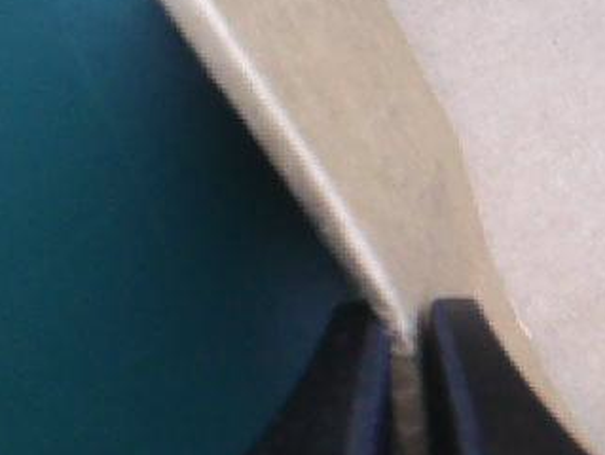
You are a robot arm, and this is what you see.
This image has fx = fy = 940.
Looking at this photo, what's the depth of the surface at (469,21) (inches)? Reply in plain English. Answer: Measured from the camera, the surface at (469,21) is 8.3 in away.
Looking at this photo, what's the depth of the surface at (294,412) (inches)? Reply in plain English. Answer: Measured from the camera, the surface at (294,412) is 3.6 in away.
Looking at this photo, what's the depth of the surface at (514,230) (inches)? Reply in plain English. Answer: Measured from the camera, the surface at (514,230) is 8.8 in away.
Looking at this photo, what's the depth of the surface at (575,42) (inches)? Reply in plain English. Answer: Measured from the camera, the surface at (575,42) is 8.4 in away.
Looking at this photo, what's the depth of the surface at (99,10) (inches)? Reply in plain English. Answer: Measured from the camera, the surface at (99,10) is 8.9 in away.
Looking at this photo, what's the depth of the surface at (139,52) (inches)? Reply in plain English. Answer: Measured from the camera, the surface at (139,52) is 8.9 in away.
